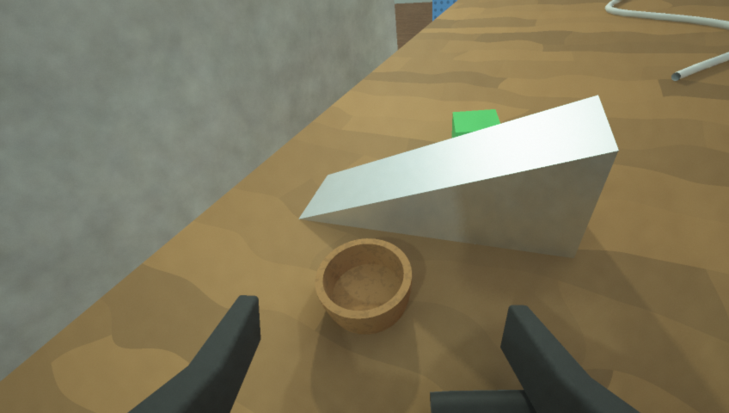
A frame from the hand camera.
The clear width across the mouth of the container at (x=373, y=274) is 0.033 m.
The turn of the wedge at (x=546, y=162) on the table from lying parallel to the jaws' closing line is 18 degrees.
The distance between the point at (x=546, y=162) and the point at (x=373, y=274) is 0.082 m.
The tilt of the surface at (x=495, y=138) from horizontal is 22 degrees.
